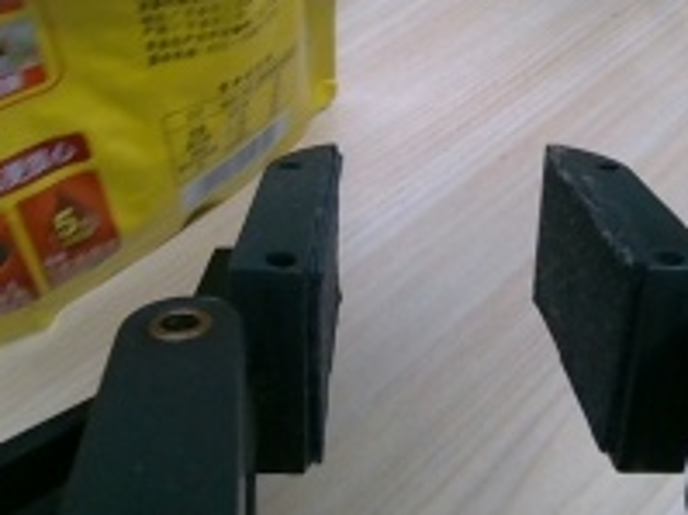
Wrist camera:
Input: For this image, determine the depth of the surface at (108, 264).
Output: around 16.6cm
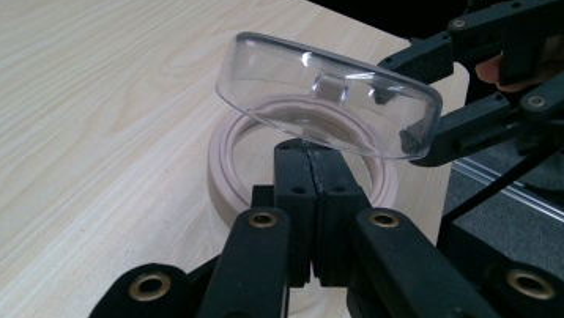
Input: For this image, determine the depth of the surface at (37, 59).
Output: around 28.6cm
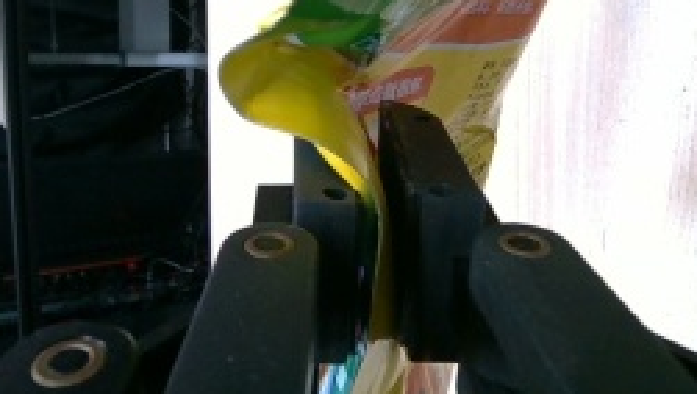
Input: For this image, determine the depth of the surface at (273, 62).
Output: around 8.4cm
